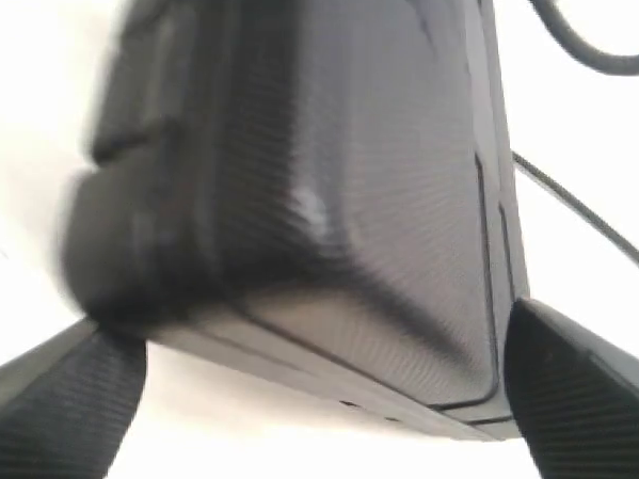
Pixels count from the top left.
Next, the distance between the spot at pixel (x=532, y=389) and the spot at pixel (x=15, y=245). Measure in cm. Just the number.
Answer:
23.2
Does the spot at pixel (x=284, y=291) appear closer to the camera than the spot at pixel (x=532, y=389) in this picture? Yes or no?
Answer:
Yes.
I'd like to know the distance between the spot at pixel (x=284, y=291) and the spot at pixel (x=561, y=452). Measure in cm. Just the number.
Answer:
5.3
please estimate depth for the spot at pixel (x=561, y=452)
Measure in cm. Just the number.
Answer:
8.7
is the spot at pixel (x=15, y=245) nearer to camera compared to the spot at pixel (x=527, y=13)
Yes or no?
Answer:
Yes.
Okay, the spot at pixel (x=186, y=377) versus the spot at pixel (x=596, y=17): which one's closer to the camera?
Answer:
spot at pixel (x=186, y=377)
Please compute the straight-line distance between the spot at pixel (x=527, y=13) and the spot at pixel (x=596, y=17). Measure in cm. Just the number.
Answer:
5.8
